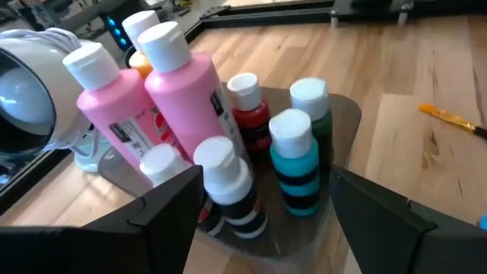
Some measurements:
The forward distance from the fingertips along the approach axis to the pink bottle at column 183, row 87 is 5.9cm.
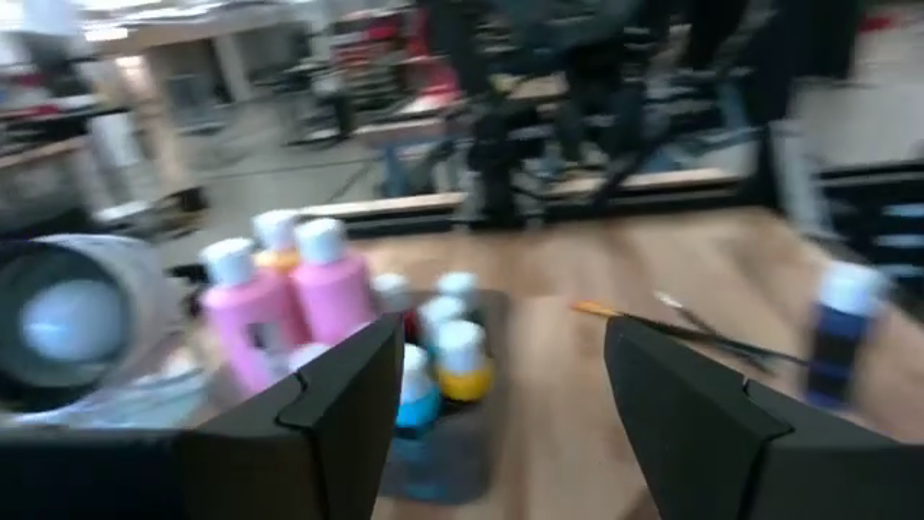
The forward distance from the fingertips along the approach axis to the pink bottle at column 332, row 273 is 18.0cm.
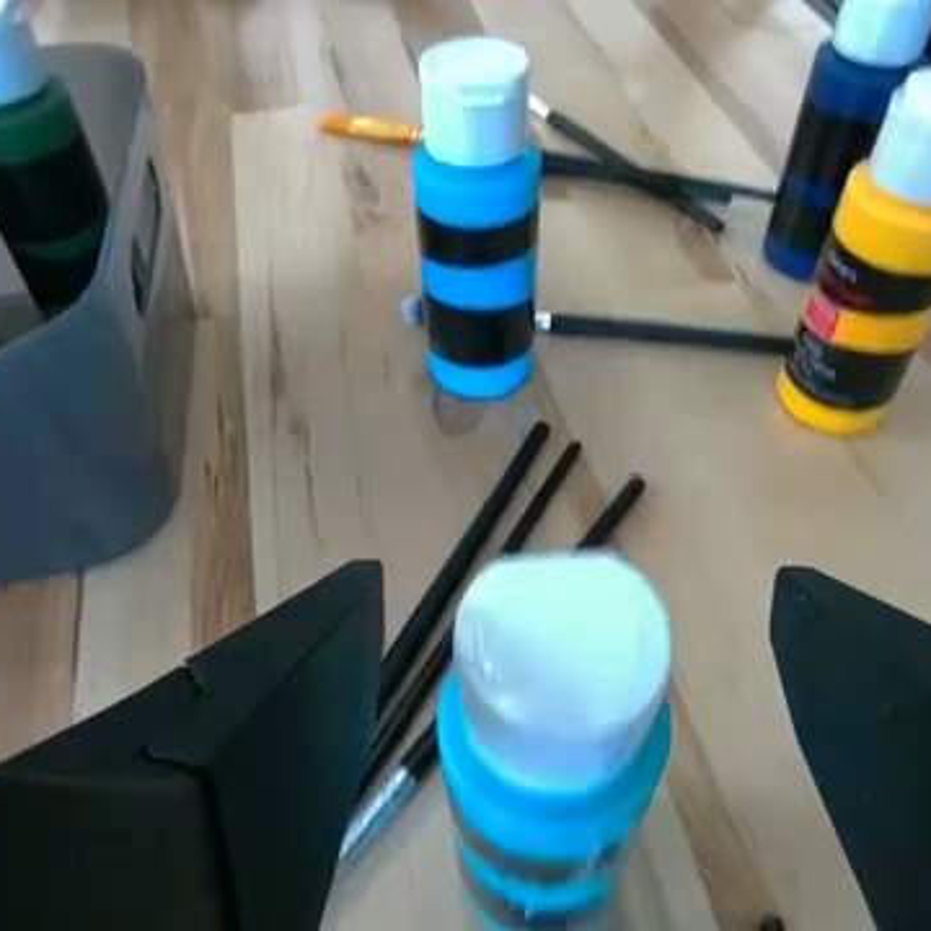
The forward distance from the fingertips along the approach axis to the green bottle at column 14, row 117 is 14.3cm.
